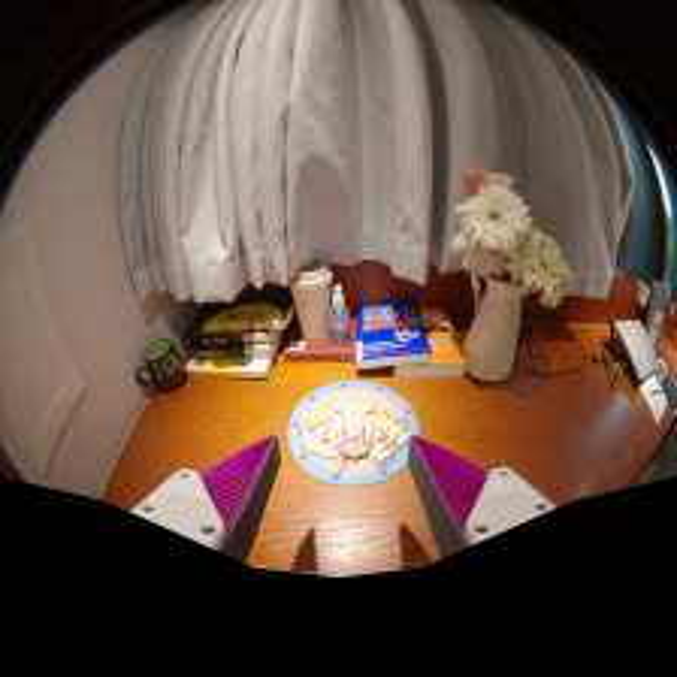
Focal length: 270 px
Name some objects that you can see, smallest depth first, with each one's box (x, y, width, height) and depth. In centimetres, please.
white flower: [456, 184, 76, 70]; 29.8 cm
white flower: [514, 230, 57, 78]; 30.5 cm
white flower: [450, 233, 58, 45]; 35.4 cm
round blue placemat: [287, 381, 133, 106]; 39.2 cm
white flower vase: [462, 278, 67, 103]; 44.6 cm
green mug: [136, 338, 51, 55]; 47.6 cm
yellow book: [393, 305, 72, 73]; 49.7 cm
beige coffee cup: [290, 263, 42, 79]; 50.6 cm
clear spray bottle: [329, 284, 22, 61]; 52.9 cm
black cable: [517, 317, 69, 61]; 54.4 cm
blue book: [357, 299, 75, 70]; 54.9 cm
black book: [184, 332, 97, 28]; 54.9 cm
red book: [284, 317, 73, 46]; 57.8 cm
yellow book: [202, 302, 91, 30]; 57.9 cm

